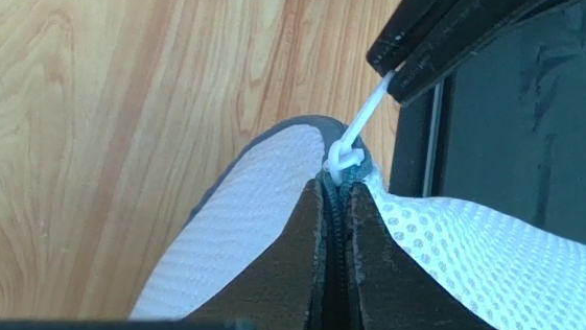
how far away is the surface at (365,222) from the camera in this shot
Tell me briefly.
In camera coordinates, the surface at (365,222) has a depth of 0.120m.
how far away is the surface at (225,20) from the camera in this shot
Tell me briefly.
In camera coordinates, the surface at (225,20) has a depth of 0.324m.
how far away is the surface at (456,15) from the camera in this shot
Tell me briefly.
In camera coordinates, the surface at (456,15) has a depth of 0.124m.
